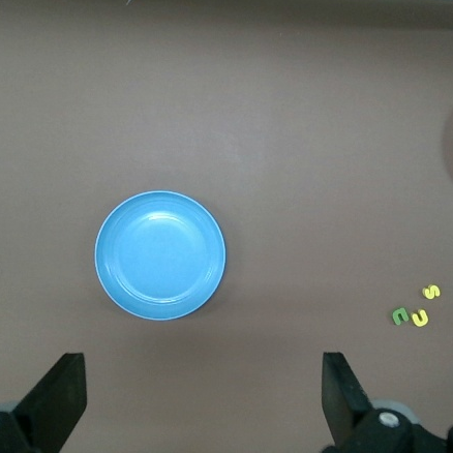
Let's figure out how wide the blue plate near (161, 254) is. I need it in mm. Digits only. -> 200
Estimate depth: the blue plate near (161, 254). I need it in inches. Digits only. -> 24.7
